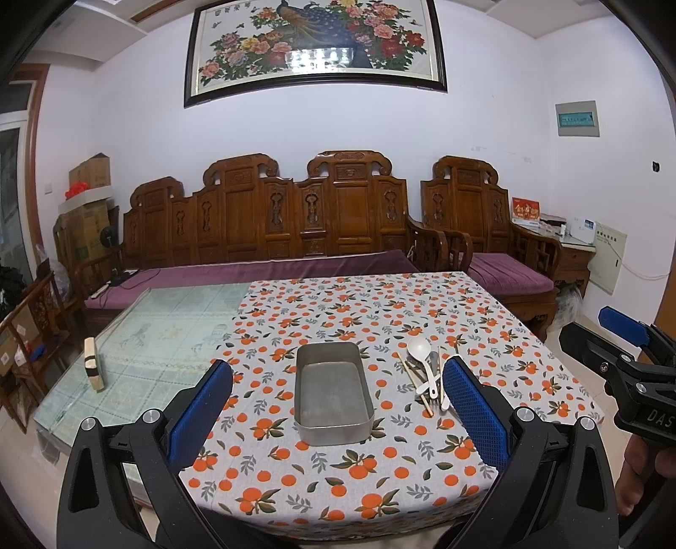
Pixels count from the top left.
Find the distance between pixel 203,188 and the camera. Measure in mm. Answer: 1492
Compared with pixel 344,324, is pixel 514,369 closer to the camera? Answer: yes
So how far away from us is pixel 373,240 in this picture? Measure in mm. Answer: 1579
